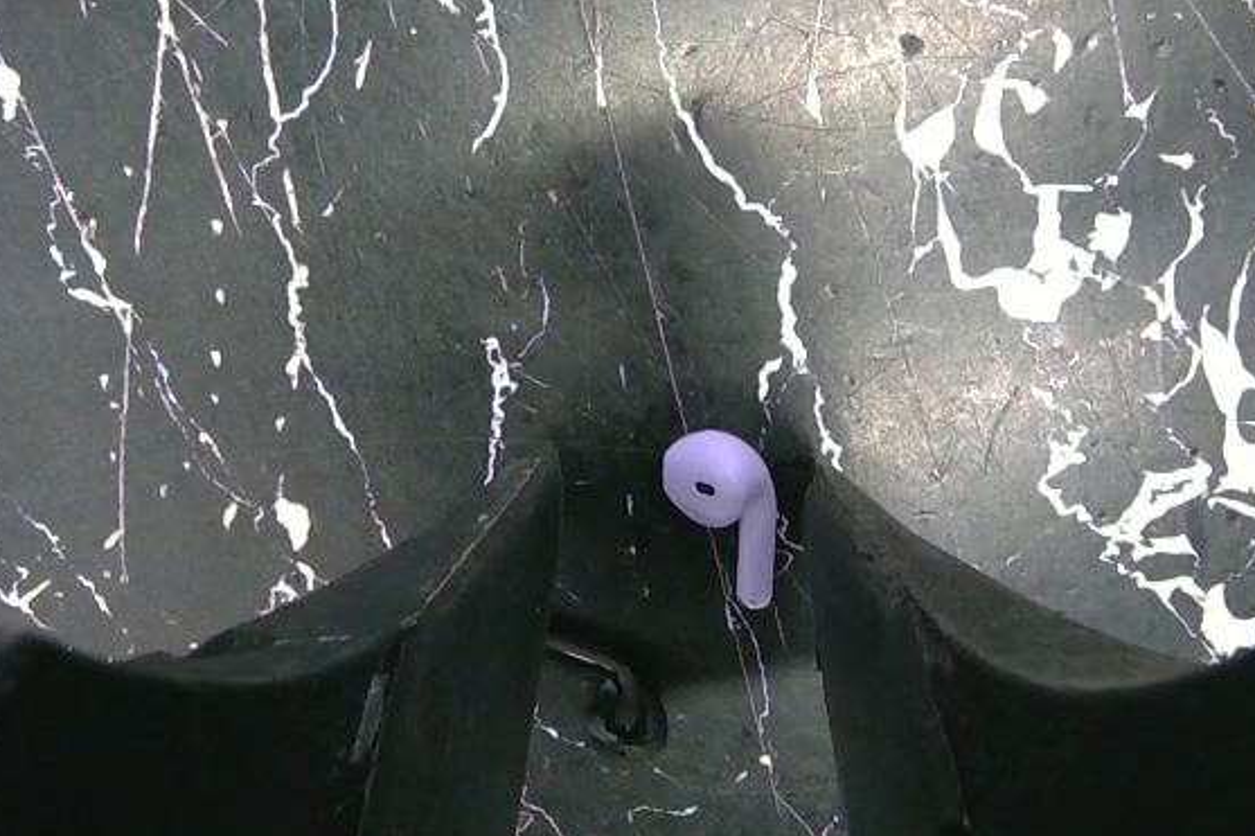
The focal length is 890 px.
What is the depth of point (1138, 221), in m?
0.14
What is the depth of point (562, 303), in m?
0.14
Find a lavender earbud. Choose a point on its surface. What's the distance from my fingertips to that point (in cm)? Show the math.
Where the fingertips would meet: pixel (678, 474), depth ~ 14.9 cm
Lavender earbud: pixel (717, 478), depth ~ 14.6 cm
Ahead = object depth - fingertip depth = 14.6 - 14.9 = -0.3 cm
Right of the fingertips ~ 0.7 cm
Down from the fingertips ~ 0.0 cm
Distance = sqrt(ahead**2 + right**2 + down**2) = sqrt((-0.3)**2 + 0.7**2 + 0.0**2) = 0.8 cm
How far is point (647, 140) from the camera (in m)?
0.14
